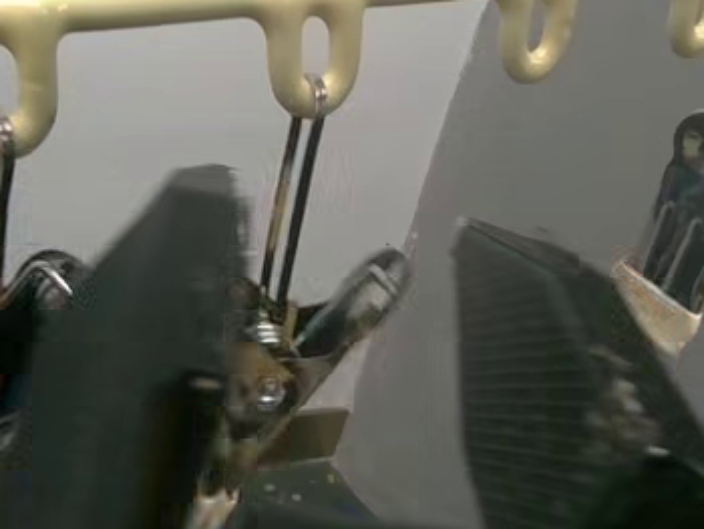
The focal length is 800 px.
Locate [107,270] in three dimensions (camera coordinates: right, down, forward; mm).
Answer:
(-25, 1, 79)

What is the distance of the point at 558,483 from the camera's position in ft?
0.250

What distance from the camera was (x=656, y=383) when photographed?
7.7cm

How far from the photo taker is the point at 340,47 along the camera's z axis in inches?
6.13

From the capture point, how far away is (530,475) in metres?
0.079

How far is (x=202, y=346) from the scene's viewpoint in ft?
0.226

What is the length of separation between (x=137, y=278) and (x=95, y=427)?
0.063 ft

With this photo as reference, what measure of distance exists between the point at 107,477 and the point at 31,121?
0.078m

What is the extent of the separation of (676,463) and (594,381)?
1.0 cm

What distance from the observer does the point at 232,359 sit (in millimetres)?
72

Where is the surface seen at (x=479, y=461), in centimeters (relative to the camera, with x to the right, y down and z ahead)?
(1.3, 2.0, 8.7)

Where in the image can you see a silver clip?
(312, 322)

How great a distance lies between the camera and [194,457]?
0.067 meters

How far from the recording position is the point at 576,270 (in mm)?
91
